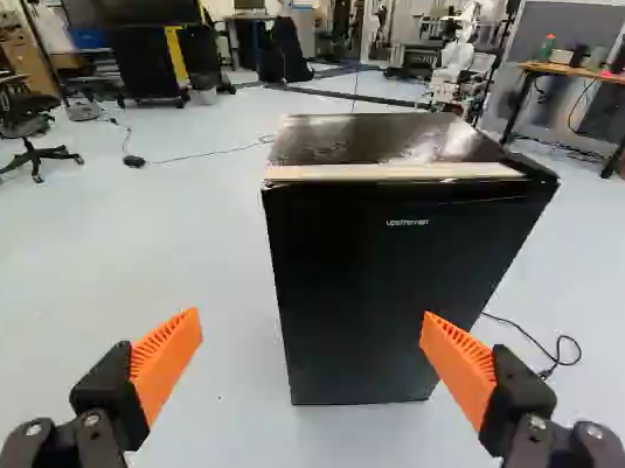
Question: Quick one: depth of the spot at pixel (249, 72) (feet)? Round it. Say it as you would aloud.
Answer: twenty-one feet

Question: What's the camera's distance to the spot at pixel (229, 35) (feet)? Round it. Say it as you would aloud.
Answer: twenty-one feet

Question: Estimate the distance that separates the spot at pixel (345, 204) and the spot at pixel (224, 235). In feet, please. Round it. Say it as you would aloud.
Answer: four feet

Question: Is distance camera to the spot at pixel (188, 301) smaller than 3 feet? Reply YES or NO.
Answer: NO

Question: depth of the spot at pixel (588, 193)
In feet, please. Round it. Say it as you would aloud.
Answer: seven feet

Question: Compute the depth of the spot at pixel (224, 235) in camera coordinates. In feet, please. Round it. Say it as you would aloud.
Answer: five feet

